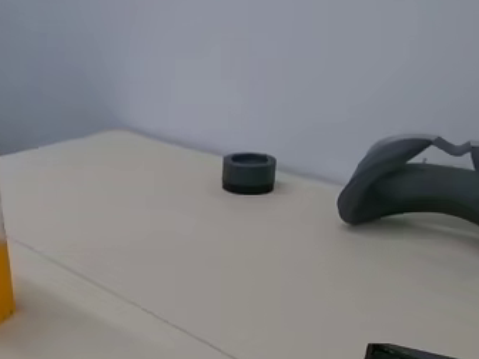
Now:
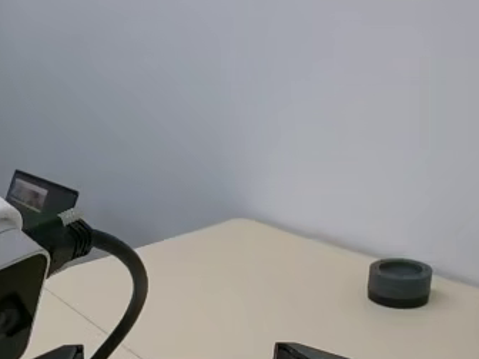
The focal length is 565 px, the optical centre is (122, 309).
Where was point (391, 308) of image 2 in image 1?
[240, 195]
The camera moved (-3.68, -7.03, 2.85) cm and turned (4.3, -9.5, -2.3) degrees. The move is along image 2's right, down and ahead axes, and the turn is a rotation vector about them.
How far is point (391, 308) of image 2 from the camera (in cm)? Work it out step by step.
In image 1: (240, 195)
Lens distortion: small
Without the rotation = (240, 195) rotated by (-4.3, 9.5, 2.3) degrees = (344, 241)
Disparity in y = 241 − 308 = -67 px
Pixels from centre = 241 − 309 = -68 px
Depth = (focal length × move down − pixels from centre × move ahead) / disparity = (565 × (-7.03) − (-68) × 2.85) / (-67) = (-3971.95 − (-193.8)) / (-67) = -3778.15 / (-67) = 56.4 cm
